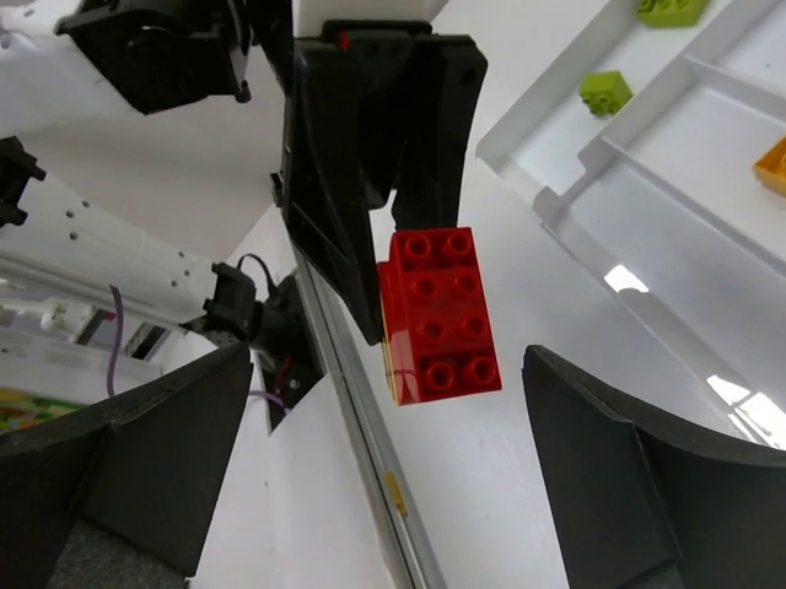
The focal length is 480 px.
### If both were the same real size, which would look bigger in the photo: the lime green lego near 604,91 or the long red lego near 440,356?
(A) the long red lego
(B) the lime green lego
(A)

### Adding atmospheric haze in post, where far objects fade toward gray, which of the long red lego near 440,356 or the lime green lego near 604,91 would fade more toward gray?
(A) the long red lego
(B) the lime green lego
(B)

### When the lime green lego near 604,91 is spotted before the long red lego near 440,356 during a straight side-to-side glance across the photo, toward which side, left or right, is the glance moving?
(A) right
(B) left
(B)

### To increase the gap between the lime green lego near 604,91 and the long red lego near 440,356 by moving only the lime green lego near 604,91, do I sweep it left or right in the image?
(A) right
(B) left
(A)

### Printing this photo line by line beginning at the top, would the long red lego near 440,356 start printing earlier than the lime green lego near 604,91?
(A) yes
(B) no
(B)

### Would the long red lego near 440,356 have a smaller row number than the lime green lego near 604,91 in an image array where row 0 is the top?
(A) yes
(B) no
(B)

